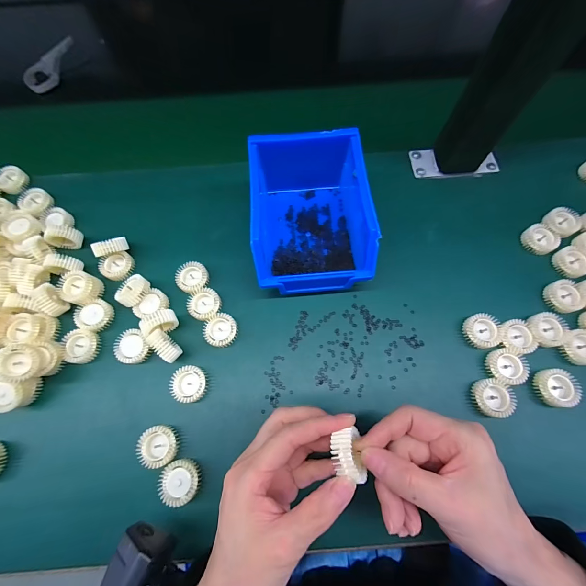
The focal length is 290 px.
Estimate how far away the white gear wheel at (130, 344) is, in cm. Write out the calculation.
Edge pixels: (113, 351), (151, 351)
Physical span ≈ 3.6 cm
Span in pixels = 151 - 113 = 38 px
Distance = focal length · physical span / span in pixels = 290 · 3.6 / 38 = 27.5 cm
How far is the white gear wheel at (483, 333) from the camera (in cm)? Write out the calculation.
Edge pixels: (461, 330), (500, 331)
Physical span ≈ 3.7 cm
Span in pixels = √((500 - 461)² + (331 - 330)²) = 39 px
Distance = focal length · physical span / span in pixels = 290 · 3.7 / 39 = 27.5 cm
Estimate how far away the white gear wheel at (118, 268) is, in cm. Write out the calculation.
Edge pixels: (98, 266), (134, 266)
Physical span ≈ 3.8 cm
Span in pixels = 134 - 98 = 36 px
Distance = focal length · physical span / span in pixels = 290 · 3.8 / 36 = 30.6 cm
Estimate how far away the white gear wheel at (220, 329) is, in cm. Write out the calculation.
Edge pixels: (202, 329), (237, 329)
Physical span ≈ 3.4 cm
Span in pixels = 237 - 202 = 35 px
Distance = focal length · physical span / span in pixels = 290 · 3.4 / 35 = 28.2 cm
